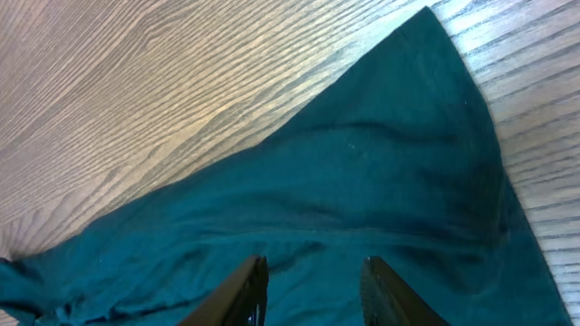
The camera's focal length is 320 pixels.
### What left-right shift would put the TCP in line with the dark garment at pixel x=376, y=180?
1.6 inches right

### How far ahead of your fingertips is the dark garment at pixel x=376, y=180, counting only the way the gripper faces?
4.2 inches

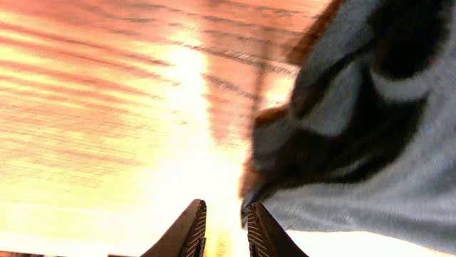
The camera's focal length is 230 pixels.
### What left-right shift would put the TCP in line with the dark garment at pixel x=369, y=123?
2.0 inches right

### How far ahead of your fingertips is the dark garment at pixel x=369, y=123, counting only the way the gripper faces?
0.2 inches

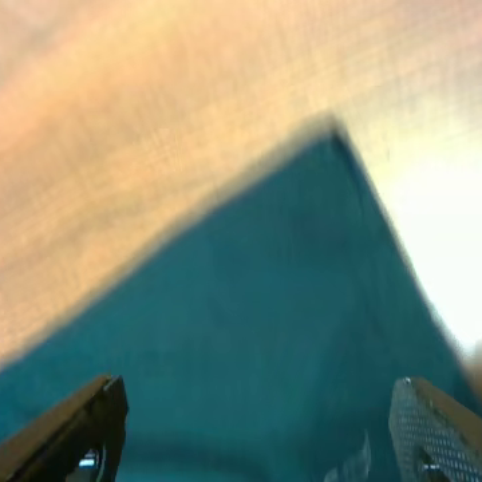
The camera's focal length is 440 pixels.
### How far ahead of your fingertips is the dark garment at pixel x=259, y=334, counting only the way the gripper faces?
3.9 inches

